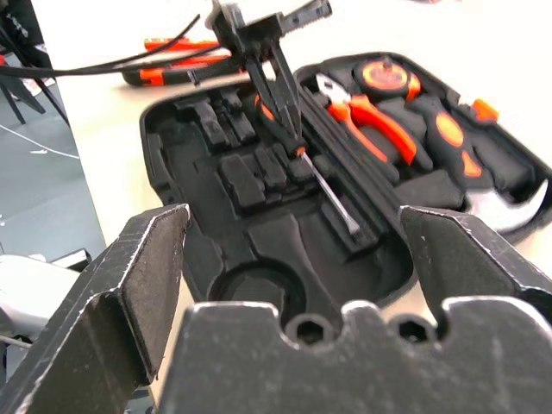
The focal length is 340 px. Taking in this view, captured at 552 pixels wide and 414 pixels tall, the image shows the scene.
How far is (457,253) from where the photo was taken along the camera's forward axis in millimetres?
74

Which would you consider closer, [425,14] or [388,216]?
[388,216]

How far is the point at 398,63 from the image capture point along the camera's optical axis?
0.359 metres

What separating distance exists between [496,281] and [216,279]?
6.61 inches

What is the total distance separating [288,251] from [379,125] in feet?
0.489

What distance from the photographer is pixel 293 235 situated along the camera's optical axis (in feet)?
0.754

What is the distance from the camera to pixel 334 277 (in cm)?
22.4

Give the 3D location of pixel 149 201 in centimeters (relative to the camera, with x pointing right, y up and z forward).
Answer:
(-9.7, 0.2, 27.2)

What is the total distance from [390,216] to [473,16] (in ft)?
1.375

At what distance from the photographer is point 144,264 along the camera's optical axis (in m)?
0.067

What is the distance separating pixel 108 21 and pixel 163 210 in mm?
504

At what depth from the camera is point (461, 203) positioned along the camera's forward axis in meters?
0.249

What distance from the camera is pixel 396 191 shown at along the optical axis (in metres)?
0.252

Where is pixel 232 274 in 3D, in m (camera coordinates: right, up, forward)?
(-0.026, -0.045, 0.218)

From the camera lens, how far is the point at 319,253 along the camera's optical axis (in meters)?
0.236

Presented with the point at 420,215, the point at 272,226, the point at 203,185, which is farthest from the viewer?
the point at 203,185

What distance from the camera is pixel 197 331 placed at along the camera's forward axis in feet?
0.162

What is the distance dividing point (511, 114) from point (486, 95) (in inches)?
1.37

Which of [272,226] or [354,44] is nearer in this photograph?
[272,226]

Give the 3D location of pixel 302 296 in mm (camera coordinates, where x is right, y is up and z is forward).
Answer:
(18, -55, 207)

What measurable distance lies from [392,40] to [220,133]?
290 mm

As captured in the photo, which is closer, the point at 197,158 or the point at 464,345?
the point at 464,345

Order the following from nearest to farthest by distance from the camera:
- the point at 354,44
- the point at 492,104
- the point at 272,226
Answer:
the point at 272,226 < the point at 492,104 < the point at 354,44
